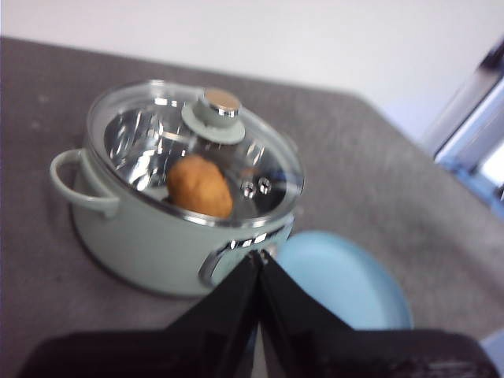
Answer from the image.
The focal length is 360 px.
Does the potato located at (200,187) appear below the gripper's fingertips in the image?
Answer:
no
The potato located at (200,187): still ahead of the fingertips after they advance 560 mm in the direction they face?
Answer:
no
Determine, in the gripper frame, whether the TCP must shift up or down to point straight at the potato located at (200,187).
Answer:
down
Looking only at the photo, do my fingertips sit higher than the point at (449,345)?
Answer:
yes
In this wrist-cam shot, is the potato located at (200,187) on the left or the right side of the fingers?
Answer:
left
